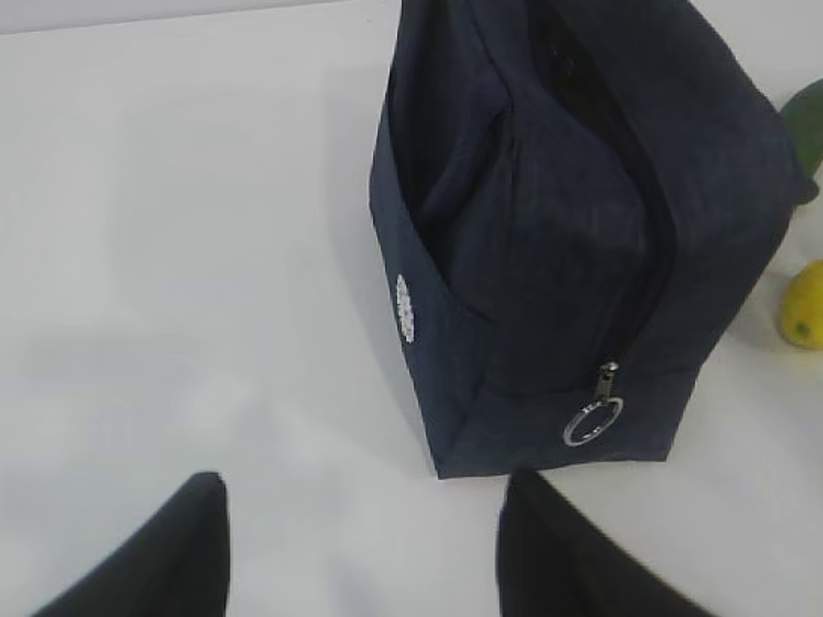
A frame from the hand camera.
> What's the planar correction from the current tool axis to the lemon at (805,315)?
right: 239 mm and down: 63 mm
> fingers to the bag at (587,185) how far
about 172 mm
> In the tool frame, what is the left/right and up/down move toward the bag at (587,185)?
right: 77 mm and up: 28 mm
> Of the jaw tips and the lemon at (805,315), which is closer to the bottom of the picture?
the jaw tips
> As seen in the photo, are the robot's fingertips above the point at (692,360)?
no
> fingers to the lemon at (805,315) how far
about 369 mm
